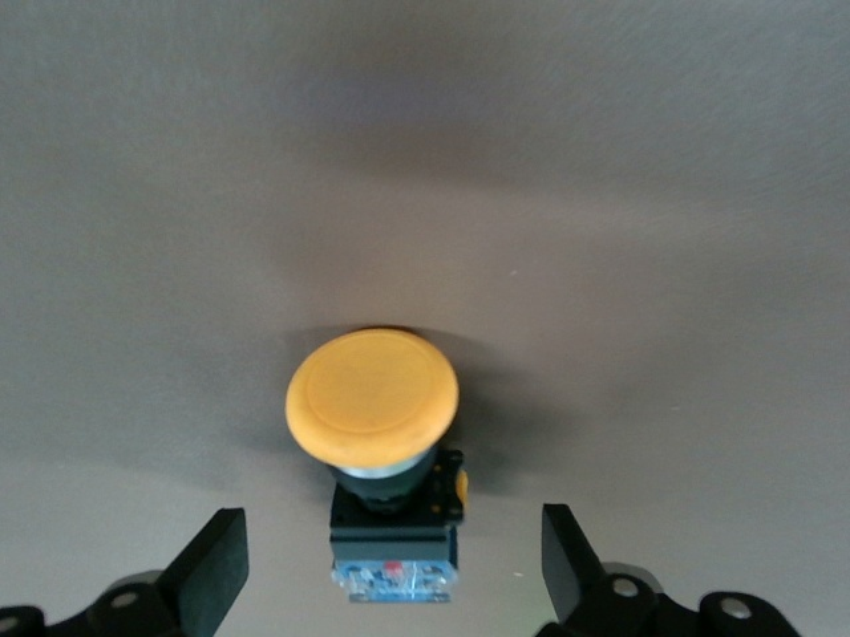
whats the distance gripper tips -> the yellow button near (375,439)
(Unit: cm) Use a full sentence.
The distance from the fingertips to the yellow button near (375,439) is 6.7 centimeters.
